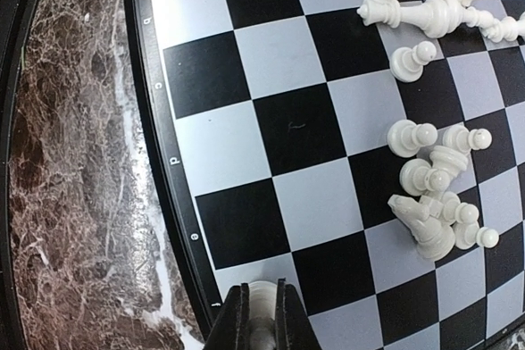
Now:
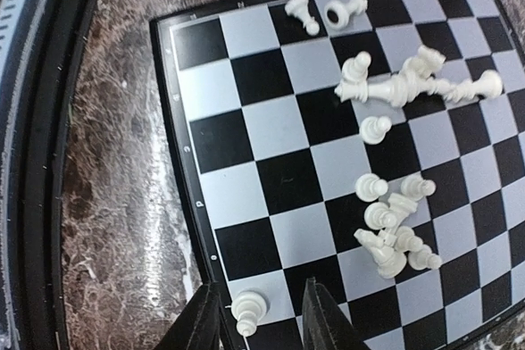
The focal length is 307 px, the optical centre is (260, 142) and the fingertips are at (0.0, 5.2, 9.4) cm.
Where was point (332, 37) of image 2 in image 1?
out of view
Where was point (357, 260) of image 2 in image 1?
[390, 237]
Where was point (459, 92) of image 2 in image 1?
[502, 29]
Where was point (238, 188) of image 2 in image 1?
[229, 138]
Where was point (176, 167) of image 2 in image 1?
[144, 111]
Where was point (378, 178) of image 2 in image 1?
[419, 125]
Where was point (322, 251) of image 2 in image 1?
[345, 226]
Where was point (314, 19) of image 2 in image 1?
out of view
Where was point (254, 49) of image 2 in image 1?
out of view
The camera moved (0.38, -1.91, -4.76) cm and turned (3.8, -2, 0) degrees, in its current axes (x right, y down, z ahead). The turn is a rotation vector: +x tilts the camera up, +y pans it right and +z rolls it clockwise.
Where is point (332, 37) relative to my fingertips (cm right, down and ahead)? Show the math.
In image 1: out of view, so can't triangulate
Depth by eye ≈ 18.0 cm
Right of the camera ≈ 4.5 cm
Down from the camera ≈ -6.6 cm
From the fingertips = (right, down, depth) - fingertips = (4.5, -6.6, 18.0) - (0.0, 5.2, 9.4) = (4.5, -11.8, 8.6) cm
Between the fingers? no
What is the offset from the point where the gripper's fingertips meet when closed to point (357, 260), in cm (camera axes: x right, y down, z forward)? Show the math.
In image 1: (390, 237)
Lens distortion: large, but it has little effect on this depth
Without the rotation = (390, 237) rotated by (-3.8, 2, 0) degrees = (406, 262)
Parallax in x = 406 - 357 = 49 px
Pixels from centre = 406 - 260 = 146 px
Depth = (focal length × move right - pixels from centre × move ahead) / parallax = (307 × 0.38 - 146 × (-4.76)) / 49 = (116.66 - (-694.96)) / 49 = 811.62 / 49 = 16.6 cm
Right of the camera ≈ 5.7 cm
Down from the camera ≈ 6.9 cm
From the fingertips = (right, down, depth) - fingertips = (5.7, 6.9, 16.6) - (0.0, 5.2, 9.4) = (5.7, 1.7, 7.2) cm
Between the fingers? no
